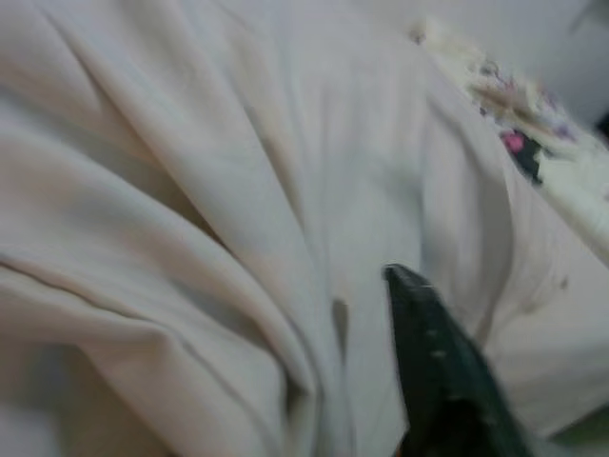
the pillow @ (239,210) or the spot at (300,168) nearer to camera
The pillow @ (239,210)
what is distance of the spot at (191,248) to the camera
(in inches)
3.1 in
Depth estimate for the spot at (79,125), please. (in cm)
8.4 cm
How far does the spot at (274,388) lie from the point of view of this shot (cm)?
7.7 cm
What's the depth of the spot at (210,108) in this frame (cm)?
9.6 cm
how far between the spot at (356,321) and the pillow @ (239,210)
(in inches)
2.0 in
